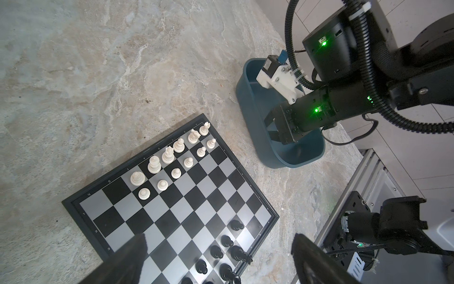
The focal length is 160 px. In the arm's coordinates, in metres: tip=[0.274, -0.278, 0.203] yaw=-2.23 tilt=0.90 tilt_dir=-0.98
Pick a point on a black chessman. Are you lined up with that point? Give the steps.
Black chessman: at (240, 255)
Spot straight below the gripper: (175, 228)
Gap right in the image ≈ 0.109 m
Gap up in the image ≈ -0.042 m
Image right, in the arm's axes = (cos(yaw), sin(yaw)) = (cos(-2.23), sin(-2.23)) = (-0.612, -0.790)
Image up, in the arm's axes = (-sin(yaw), cos(yaw)) = (0.790, -0.612)
Move = gap right · image right + gap up · image up = 0.109 · (-0.612, -0.790) + (-0.042) · (0.790, -0.612) = (-0.100, -0.060) m
New position = tip + move = (0.274, -0.278) + (-0.100, -0.060) = (0.174, -0.338) m
Distance to move = √((-0.100)² + (-0.060)²) = 0.117 m
Lined up (within 0.02 m)? 0.117 ≥ 0.02, so no
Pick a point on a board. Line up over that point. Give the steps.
Board: at (183, 218)
Spot straight below the gripper: (175, 228)
Gap right in the image ≈ 0.011 m
Gap up in the image ≈ 0.014 m
Image right, in the arm's axes = (cos(yaw), sin(yaw)) = (cos(-2.23), sin(-2.23)) = (-0.612, -0.790)
Image up, in the arm's axes = (-sin(yaw), cos(yaw)) = (0.790, -0.612)
Move = gap right · image right + gap up · image up = 0.011 · (-0.612, -0.790) + 0.014 · (0.790, -0.612) = (0.004, -0.017) m
New position = tip + move = (0.274, -0.278) + (0.004, -0.017) = (0.278, -0.295) m
Distance to move = √(0.004² + (-0.017)²) = 0.017 m
Lined up already (within 0.02 m)? 0.017 < 0.02, so yes
